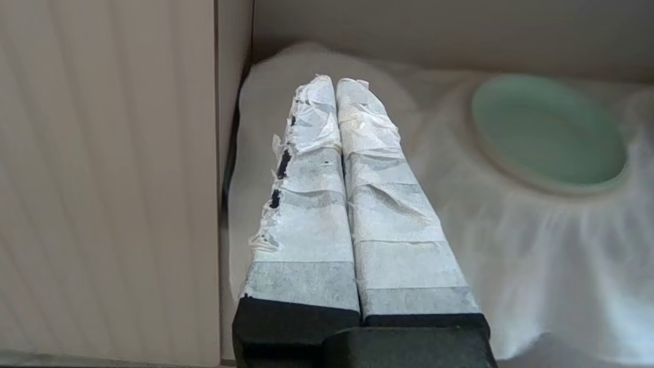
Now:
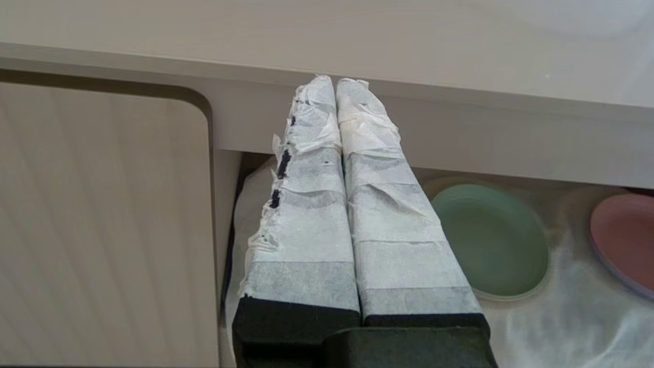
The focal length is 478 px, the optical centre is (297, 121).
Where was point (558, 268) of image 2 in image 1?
[637, 162]
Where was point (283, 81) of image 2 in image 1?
out of view
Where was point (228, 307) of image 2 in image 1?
[229, 195]
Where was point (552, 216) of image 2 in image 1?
[619, 114]
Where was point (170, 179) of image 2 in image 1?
out of view
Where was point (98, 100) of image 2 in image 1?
out of view
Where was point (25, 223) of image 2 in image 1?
out of view
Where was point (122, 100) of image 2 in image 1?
out of view
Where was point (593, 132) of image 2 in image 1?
out of view
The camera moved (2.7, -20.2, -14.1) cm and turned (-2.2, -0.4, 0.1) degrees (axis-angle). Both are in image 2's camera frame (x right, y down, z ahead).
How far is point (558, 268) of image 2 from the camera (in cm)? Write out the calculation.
Match in image 1: (637, 162)
Lens distortion: small
Without the rotation = (637, 162) rotated by (2.2, 0.4, -0.1) degrees = (641, 143)
Disparity in y = 143 − 268 = -125 px
Pixels from centre = 143 − 121 = 22 px
Depth = (focal length × move down − pixels from centre × move ahead) ÷ disparity = (478 × (-20.2) − 22 × (-14.1)) ÷ (-125) = (-9655.6 − (-310.2)) ÷ (-125) = -9345.4 ÷ (-125) = 74.8 cm
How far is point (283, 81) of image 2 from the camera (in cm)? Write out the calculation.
Match in image 1: out of view, so can't triangulate
Depth by eye ≈ 35.6 cm
